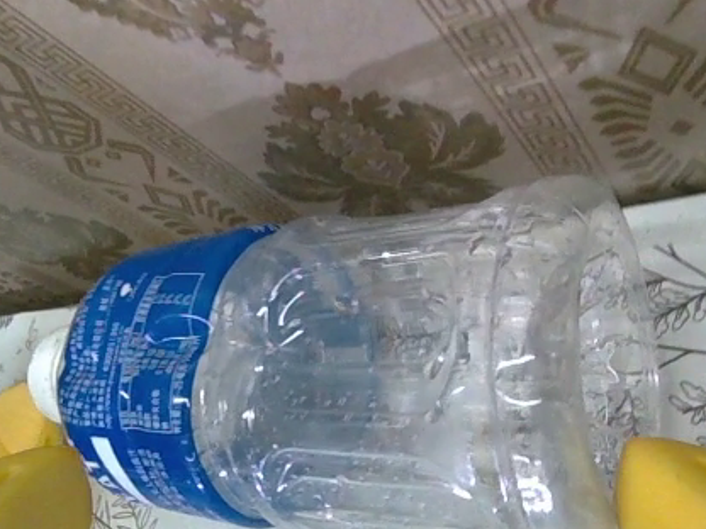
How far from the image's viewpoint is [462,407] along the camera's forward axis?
0.102m

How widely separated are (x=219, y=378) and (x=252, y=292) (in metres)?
0.017

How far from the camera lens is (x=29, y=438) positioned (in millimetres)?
204

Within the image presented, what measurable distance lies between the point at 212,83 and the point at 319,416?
0.263 ft

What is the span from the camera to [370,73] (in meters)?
0.140

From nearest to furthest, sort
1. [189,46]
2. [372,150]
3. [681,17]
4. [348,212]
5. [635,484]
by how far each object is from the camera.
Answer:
[635,484]
[681,17]
[189,46]
[372,150]
[348,212]

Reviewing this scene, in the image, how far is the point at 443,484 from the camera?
0.105 metres

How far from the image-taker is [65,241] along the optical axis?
0.248 metres

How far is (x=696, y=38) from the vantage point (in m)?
0.121

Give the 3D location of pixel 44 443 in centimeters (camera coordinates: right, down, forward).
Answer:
(-9.5, 5.5, 20.6)

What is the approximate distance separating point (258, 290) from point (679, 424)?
0.086m

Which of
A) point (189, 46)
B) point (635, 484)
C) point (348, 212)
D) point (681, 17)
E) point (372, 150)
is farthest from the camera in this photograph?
point (348, 212)

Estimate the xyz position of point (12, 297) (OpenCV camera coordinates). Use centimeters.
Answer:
(-16.6, 1.6, 32.2)

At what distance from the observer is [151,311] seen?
137 mm

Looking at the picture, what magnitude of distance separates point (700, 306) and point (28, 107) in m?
0.166

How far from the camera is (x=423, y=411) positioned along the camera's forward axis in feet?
0.346

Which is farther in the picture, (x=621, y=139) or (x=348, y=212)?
(x=348, y=212)

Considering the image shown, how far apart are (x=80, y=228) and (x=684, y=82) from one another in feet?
0.640

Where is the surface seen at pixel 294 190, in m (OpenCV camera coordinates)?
(-0.017, -0.021, 0.191)

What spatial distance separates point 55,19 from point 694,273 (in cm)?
14.5

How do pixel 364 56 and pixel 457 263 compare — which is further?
pixel 364 56

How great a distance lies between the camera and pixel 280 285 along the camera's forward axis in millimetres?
125

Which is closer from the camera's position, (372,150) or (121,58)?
(121,58)
